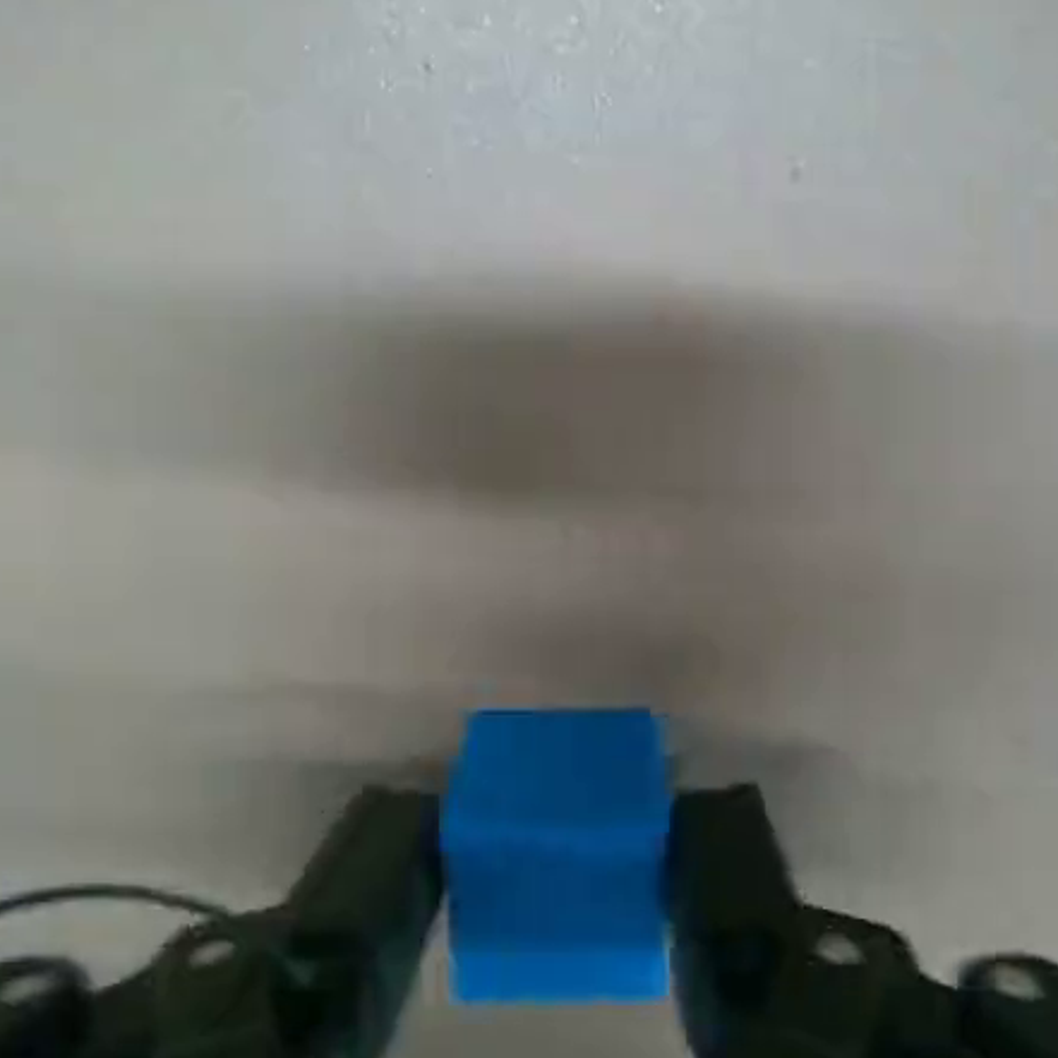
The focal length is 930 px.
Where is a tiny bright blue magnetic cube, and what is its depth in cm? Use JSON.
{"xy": [557, 850], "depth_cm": 13.0}
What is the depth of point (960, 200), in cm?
14.4
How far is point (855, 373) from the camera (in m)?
0.15
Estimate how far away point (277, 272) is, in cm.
14.5
